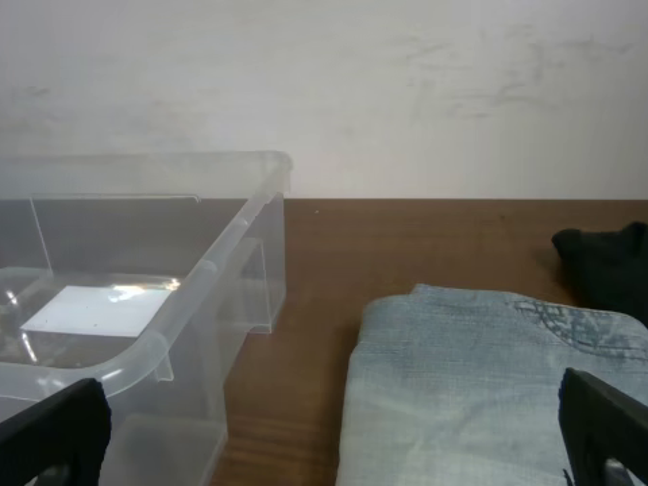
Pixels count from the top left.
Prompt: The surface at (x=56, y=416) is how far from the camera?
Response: That's 77 millimetres.

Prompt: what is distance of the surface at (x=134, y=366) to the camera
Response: Roughly 177 millimetres.

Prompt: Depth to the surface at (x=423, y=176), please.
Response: The depth is 605 millimetres.

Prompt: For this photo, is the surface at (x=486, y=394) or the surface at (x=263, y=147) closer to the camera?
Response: Looks like the surface at (x=486, y=394).

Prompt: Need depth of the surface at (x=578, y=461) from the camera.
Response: It's 88 millimetres away.

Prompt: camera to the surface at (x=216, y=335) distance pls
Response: Close to 274 millimetres.

